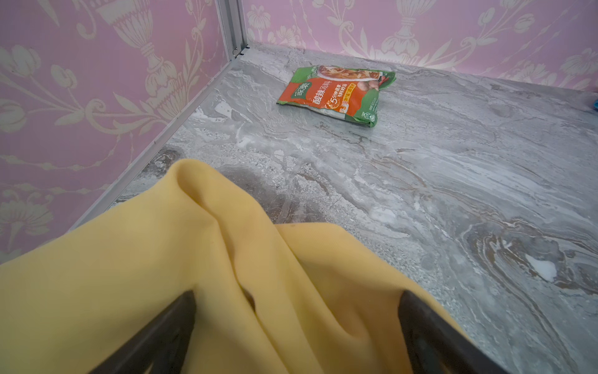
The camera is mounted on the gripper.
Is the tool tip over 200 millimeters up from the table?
No.
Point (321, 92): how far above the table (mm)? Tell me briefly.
It's 22 millimeters up.
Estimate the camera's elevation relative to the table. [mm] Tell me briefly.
It's 172 millimeters up.
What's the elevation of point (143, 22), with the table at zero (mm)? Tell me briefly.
It's 72 millimeters up.
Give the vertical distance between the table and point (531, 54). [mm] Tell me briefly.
Its height is 25 millimeters.
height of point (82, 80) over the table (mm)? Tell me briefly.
Its height is 55 millimeters.
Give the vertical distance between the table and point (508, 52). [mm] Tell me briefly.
Its height is 24 millimeters.
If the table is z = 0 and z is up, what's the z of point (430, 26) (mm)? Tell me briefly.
Its height is 44 millimeters.
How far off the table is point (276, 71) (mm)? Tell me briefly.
Its height is 0 millimeters.
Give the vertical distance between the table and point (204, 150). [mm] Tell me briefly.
It's 0 millimeters up.
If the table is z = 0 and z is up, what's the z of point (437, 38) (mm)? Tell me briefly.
Its height is 30 millimeters.
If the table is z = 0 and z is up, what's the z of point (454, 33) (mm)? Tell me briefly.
It's 39 millimeters up.
